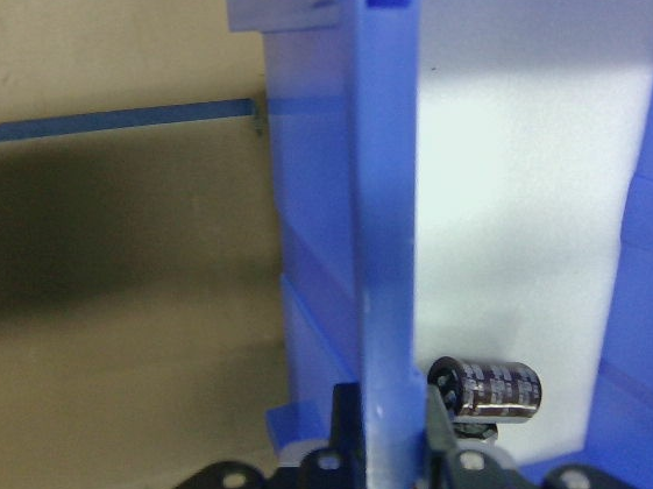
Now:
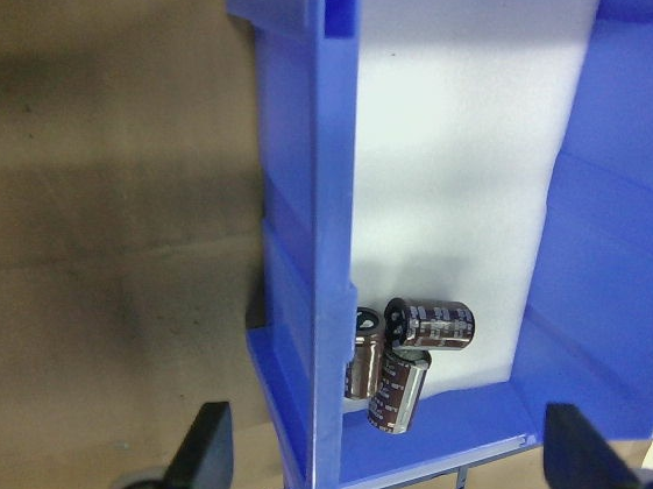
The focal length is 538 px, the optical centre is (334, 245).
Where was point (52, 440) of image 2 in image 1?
out of view
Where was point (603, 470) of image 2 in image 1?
on the gripper
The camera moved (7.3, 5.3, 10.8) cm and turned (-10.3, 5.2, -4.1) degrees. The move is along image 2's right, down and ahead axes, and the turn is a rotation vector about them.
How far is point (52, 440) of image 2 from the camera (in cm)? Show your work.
Match in image 1: out of view, so can't triangulate
Estimated depth ≈ 24.1 cm
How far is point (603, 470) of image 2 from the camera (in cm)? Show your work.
Match in image 1: it moves with the camera, so can't triangulate
Estimated depth ≈ 10.9 cm
